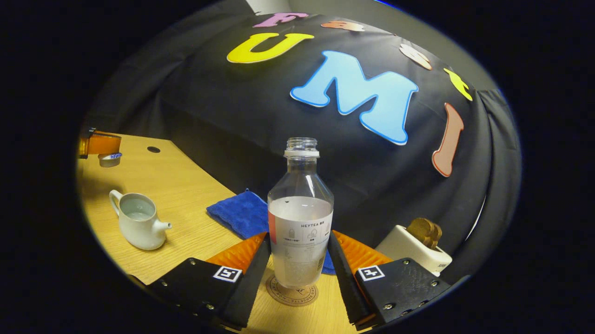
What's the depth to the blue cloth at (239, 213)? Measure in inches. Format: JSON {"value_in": 11.1}
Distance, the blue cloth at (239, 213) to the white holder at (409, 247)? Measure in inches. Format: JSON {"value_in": 13.9}
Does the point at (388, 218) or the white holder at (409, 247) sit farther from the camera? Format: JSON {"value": "point at (388, 218)"}
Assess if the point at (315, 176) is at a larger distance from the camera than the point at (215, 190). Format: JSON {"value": false}
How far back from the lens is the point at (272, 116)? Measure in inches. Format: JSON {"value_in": 14.5}
